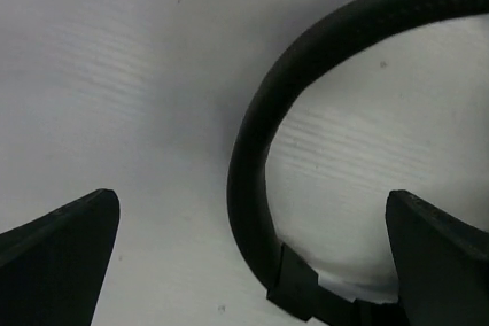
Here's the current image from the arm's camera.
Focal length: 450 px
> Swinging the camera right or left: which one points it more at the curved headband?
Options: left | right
right
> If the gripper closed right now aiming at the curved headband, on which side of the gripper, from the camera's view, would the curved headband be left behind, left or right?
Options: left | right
right
